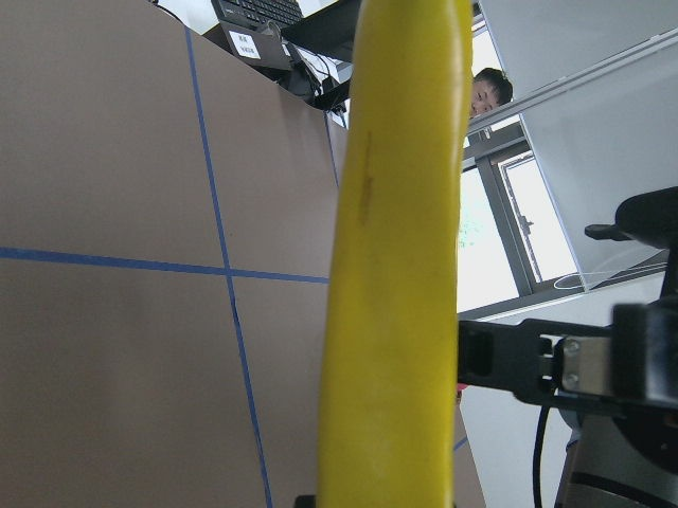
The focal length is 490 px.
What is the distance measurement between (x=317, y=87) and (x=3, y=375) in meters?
1.057

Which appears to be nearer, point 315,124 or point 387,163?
point 387,163

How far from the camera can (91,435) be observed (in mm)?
445

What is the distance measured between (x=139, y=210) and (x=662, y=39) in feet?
4.185

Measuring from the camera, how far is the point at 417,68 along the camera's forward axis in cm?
14.0

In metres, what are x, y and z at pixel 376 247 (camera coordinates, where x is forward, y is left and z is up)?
(0.138, -0.011, 0.002)

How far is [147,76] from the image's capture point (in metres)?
0.652

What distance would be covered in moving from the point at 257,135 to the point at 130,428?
52.9 centimetres

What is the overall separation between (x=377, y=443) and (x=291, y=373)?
0.617m

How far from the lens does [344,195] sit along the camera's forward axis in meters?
0.145

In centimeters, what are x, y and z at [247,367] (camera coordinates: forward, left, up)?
(64.9, 12.1, -14.8)

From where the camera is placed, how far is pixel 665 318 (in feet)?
0.530

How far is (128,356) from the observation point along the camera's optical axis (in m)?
0.502

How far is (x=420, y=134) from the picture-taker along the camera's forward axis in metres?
0.140

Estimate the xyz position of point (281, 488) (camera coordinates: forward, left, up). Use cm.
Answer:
(63.7, 7.5, -30.2)

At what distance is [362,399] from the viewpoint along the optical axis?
0.133m

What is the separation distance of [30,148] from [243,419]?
0.384 m

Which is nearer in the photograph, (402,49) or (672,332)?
(402,49)

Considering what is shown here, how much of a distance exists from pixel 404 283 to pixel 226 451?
1.691 ft

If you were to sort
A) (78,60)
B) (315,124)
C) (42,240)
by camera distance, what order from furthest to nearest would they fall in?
1. (315,124)
2. (78,60)
3. (42,240)

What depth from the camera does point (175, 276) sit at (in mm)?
589

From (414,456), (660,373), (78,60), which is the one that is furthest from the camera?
(78,60)

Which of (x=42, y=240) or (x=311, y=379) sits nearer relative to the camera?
(x=42, y=240)
